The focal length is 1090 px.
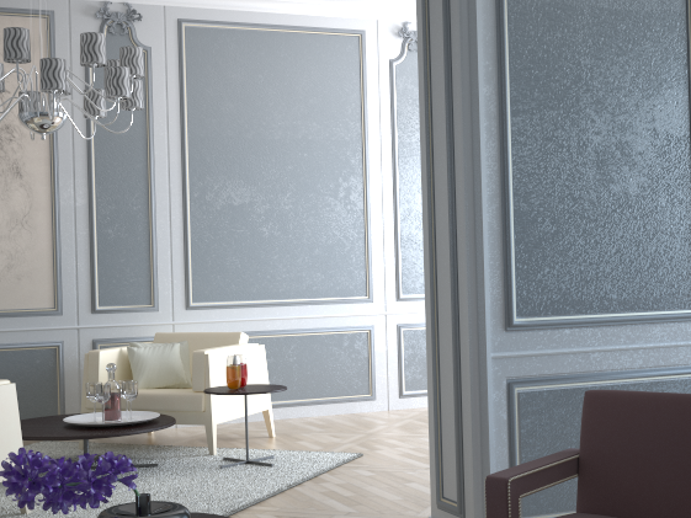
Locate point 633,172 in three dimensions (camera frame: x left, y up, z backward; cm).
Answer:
(-100, 30, -379)

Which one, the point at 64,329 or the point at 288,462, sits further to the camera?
the point at 64,329

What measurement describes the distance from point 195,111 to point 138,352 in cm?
167

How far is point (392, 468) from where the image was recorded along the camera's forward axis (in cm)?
524

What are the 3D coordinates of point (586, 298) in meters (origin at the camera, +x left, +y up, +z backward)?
(-0.82, -0.13, -3.71)

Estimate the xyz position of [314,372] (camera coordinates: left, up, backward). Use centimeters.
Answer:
(20, -75, -721)

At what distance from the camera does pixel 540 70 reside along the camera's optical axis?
3.66 m

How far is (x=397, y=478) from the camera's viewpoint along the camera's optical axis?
16.4 feet

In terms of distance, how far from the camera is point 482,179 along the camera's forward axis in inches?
140

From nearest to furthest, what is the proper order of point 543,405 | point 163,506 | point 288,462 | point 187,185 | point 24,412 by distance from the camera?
point 163,506 < point 543,405 < point 288,462 < point 24,412 < point 187,185

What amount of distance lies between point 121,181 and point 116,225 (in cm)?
28

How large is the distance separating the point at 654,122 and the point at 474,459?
134 cm

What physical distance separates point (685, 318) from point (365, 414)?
3.67m

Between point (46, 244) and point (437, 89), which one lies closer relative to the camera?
point (437, 89)

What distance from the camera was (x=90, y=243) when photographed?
6.66 m

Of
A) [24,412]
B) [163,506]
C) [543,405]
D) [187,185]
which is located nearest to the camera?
[163,506]

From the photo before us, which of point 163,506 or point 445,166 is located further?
point 445,166

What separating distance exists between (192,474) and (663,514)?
2.97 metres

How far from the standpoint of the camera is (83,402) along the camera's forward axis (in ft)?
19.8

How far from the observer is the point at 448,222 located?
143 inches

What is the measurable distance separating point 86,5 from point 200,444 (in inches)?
109

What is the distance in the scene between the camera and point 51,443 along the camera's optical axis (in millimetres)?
6249

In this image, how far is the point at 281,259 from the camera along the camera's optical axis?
7144 mm
